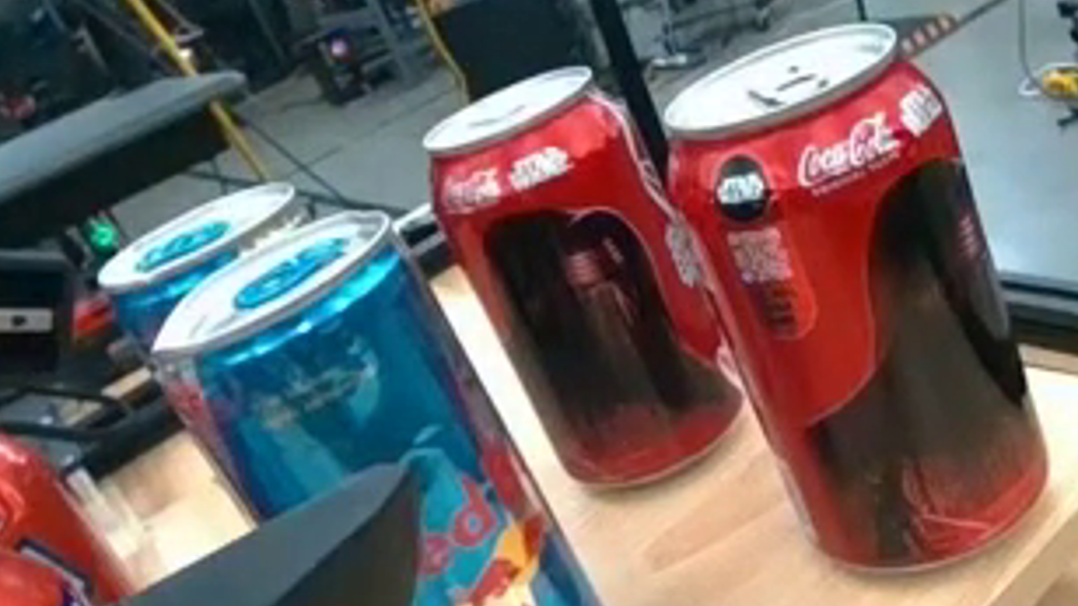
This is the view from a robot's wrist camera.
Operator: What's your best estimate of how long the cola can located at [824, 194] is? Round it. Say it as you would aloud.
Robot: Thirteen centimetres
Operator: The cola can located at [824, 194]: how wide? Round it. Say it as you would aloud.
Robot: Six centimetres
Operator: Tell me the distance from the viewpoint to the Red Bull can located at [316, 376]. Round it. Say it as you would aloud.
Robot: Twenty-one centimetres
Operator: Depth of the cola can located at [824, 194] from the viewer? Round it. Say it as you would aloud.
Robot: Twenty-three centimetres
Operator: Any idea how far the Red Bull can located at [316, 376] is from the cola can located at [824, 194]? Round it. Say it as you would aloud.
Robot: Eleven centimetres
